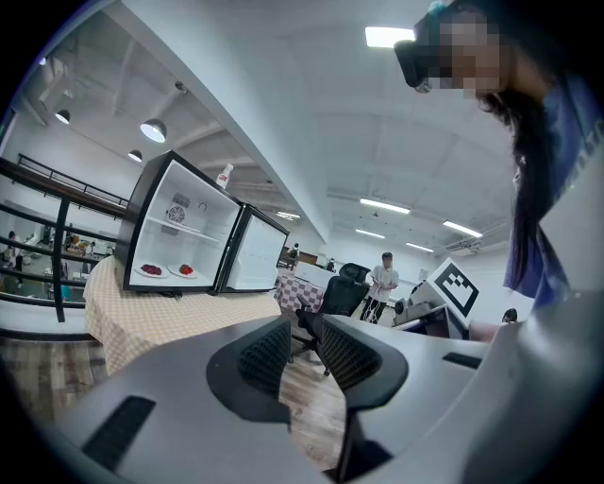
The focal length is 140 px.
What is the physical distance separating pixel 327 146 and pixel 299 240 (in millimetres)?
3433

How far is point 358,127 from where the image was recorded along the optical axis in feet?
6.775

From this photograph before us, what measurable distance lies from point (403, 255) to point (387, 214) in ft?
7.420

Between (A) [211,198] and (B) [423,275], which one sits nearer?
(A) [211,198]

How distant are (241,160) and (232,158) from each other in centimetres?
27.0

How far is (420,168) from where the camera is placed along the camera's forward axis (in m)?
2.346

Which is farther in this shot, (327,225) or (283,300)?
(327,225)

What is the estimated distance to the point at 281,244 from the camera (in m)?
0.925

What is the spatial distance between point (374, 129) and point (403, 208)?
178.8cm

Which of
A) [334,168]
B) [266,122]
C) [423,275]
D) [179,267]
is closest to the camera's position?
[179,267]

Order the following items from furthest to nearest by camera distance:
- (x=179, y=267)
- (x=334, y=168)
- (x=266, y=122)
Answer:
(x=334, y=168)
(x=266, y=122)
(x=179, y=267)

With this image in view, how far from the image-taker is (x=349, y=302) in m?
1.251

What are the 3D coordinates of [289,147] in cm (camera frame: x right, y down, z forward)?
(-22.8, -153.9, 202.3)

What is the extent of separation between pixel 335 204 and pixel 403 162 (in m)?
2.665

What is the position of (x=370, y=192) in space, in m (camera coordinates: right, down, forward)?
(1.939, -1.499, 3.778)

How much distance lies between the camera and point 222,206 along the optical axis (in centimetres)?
63.8

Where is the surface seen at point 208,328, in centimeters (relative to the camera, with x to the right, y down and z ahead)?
(-30.3, 26.9, 36.4)

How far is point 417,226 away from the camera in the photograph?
4334 mm

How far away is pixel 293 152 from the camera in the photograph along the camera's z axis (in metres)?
2.152

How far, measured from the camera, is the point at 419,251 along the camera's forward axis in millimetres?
5239

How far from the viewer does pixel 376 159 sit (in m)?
2.636

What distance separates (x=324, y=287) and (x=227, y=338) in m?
1.904
